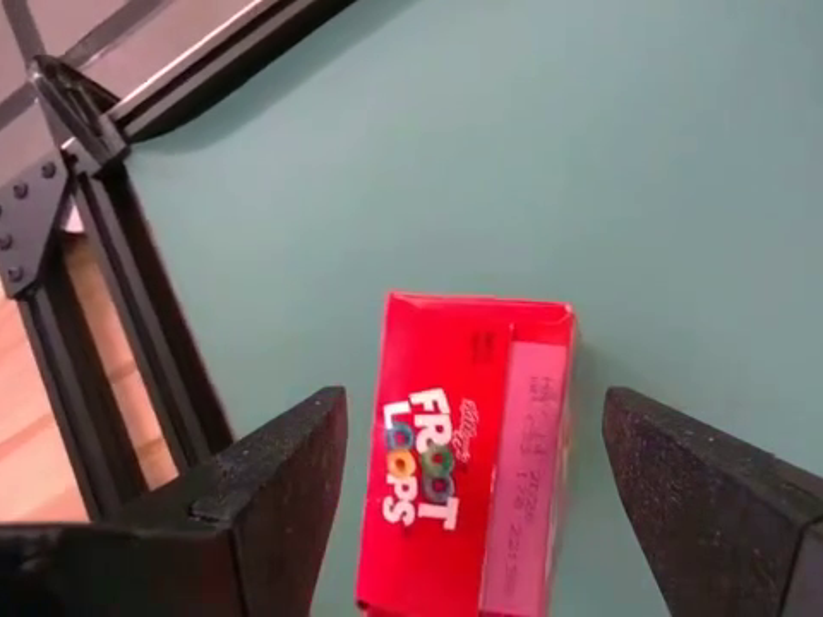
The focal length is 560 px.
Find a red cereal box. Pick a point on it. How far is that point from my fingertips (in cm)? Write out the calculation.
Where the fingertips would meet: pixel (478, 410), depth ≈ 11.0 cm
Red cereal box: pixel (468, 419), depth ≈ 11.9 cm
Forward = object depth - fingertip depth = 11.9 - 11.0 = 0.9 cm
Right of the fingertips ≈ -0.1 cm
Down from the fingertips ≈ 0.4 cm
Straight-line distance = √(forward² + right² + down²) = √(0.9² + (-0.1)² + 0.4²) = 1.0 cm
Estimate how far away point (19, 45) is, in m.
1.490
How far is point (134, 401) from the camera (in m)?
0.276
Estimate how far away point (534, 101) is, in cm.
25.0
